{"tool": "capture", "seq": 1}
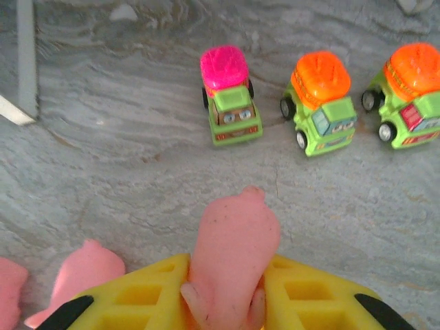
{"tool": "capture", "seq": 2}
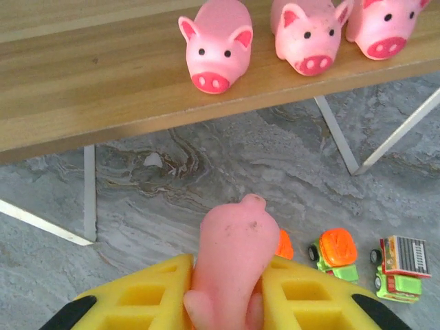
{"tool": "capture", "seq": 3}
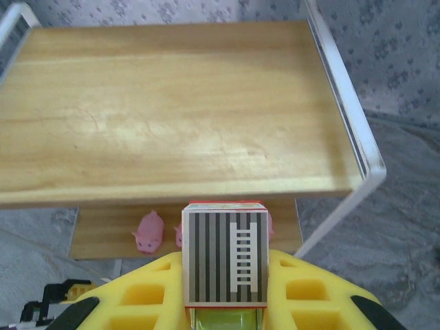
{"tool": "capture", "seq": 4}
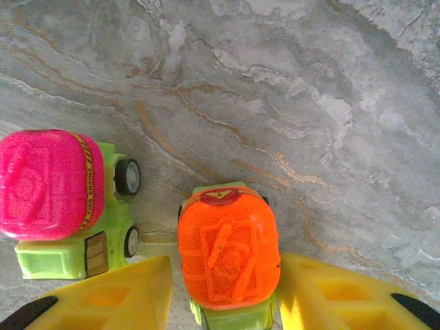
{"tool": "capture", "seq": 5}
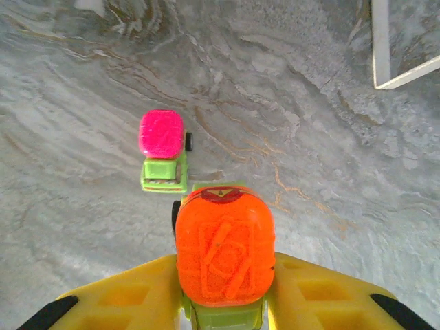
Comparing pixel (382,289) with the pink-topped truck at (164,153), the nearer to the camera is pixel (382,289).
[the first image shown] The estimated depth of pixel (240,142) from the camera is 6.5 in.
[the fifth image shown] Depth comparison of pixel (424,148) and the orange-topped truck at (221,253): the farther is pixel (424,148).
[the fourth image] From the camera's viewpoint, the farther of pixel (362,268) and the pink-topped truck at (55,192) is pixel (362,268).
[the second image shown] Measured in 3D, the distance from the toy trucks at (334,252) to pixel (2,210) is 9.5 in.
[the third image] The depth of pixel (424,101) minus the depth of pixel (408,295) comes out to 5.9 in.
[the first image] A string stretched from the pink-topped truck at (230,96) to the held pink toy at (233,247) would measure 3.5 in.
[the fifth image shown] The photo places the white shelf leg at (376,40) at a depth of 7.6 in.
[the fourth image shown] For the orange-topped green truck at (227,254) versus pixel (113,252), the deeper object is pixel (113,252).
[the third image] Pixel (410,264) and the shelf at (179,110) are 19.8 in apart.
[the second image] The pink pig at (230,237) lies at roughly 3.0 in from the camera.
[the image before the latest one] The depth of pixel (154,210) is 3.9 in.
